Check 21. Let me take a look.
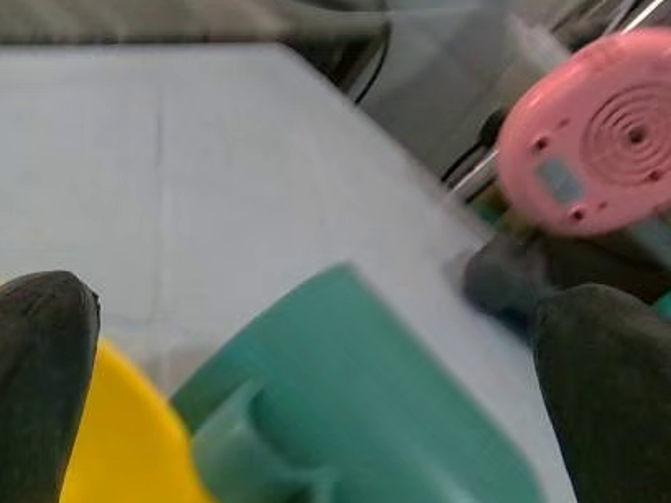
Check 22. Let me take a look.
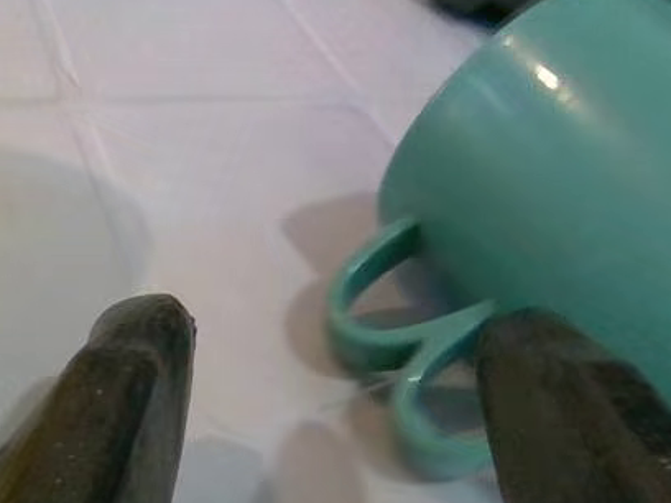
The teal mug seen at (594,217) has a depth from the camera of 12.8cm.
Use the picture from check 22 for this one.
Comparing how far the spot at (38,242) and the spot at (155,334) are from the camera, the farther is the spot at (38,242).
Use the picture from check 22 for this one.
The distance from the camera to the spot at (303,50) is 25.8cm.
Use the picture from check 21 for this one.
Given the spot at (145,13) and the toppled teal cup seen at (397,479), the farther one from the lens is the spot at (145,13).
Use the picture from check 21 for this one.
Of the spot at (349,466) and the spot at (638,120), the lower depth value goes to the spot at (349,466).
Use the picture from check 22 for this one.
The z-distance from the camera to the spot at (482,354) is 10.4cm.
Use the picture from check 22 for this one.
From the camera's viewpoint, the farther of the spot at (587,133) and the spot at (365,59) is the spot at (365,59).
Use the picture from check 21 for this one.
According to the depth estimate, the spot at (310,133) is 48.4cm from the camera.
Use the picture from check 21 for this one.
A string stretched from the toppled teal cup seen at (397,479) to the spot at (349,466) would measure 1.2cm.
